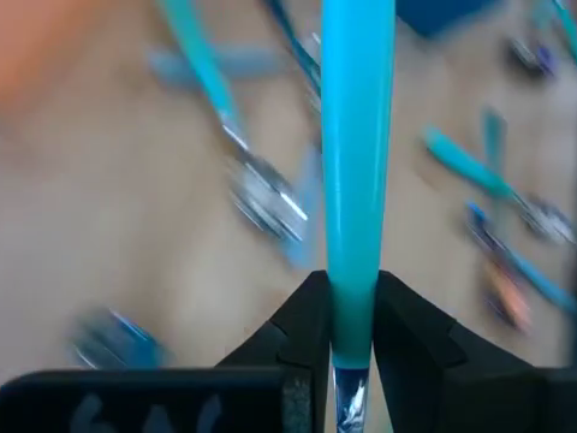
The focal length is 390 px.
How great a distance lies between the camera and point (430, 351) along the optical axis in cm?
6.2

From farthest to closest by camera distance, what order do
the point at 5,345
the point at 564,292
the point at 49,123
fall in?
the point at 564,292
the point at 49,123
the point at 5,345

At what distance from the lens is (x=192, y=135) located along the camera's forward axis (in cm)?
25.9

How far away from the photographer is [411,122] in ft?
1.118

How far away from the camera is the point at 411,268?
0.311 metres

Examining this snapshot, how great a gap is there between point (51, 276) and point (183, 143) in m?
0.106

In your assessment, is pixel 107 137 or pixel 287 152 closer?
pixel 107 137

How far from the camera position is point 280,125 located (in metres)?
0.286

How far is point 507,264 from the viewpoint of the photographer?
354mm

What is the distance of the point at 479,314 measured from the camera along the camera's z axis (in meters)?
0.330

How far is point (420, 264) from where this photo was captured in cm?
31.5

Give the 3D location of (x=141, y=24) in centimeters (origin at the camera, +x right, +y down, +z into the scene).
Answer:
(-9.5, -12.4, 25.7)

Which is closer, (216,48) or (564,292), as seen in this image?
(216,48)

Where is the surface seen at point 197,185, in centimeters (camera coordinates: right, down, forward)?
(-5.8, -2.0, 25.5)

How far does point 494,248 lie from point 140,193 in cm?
30.7

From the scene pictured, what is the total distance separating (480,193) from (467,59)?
142 millimetres

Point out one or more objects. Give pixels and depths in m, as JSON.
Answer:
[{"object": "teal-handled utensil", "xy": [356, 156], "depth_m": 0.073}]

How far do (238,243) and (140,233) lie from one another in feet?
0.196
